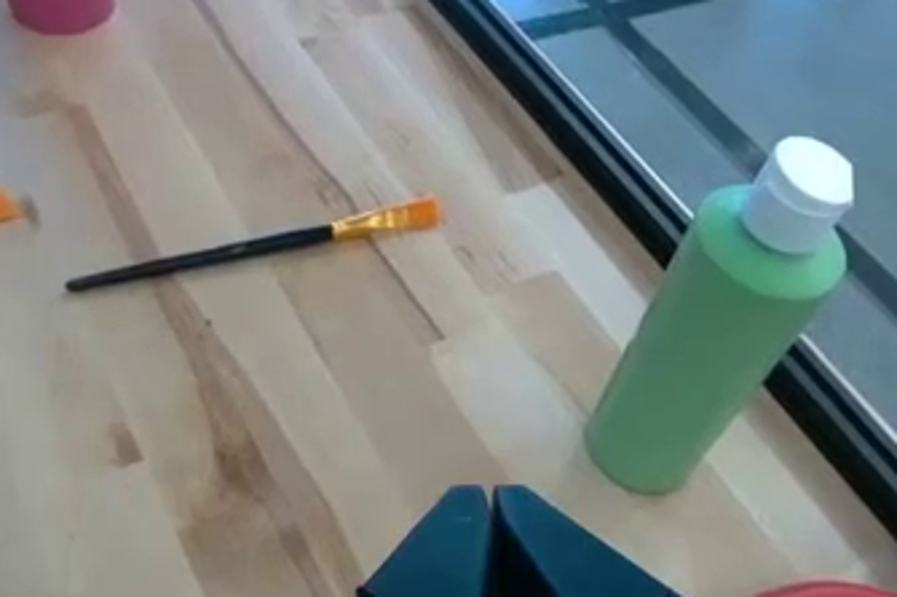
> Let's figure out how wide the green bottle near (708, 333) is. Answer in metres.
About 0.048 metres.
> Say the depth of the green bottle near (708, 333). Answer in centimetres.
About 29.1 centimetres.
